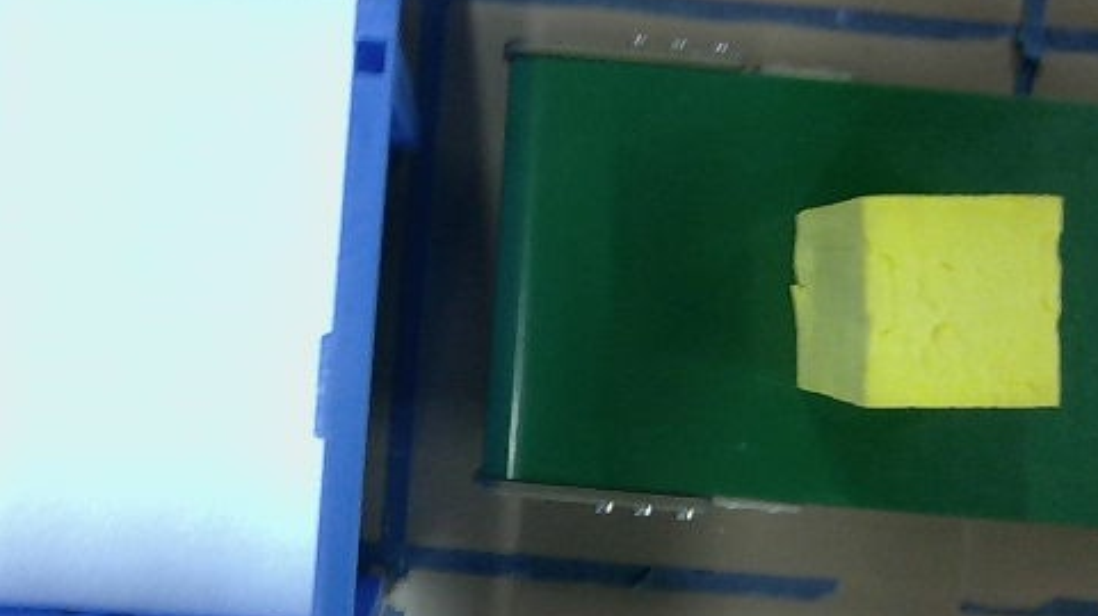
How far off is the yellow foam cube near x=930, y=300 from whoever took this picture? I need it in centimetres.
The camera is separated from the yellow foam cube near x=930, y=300 by 30.9 centimetres.
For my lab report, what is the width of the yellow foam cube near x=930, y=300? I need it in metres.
Edge to edge, the yellow foam cube near x=930, y=300 spans 0.083 metres.
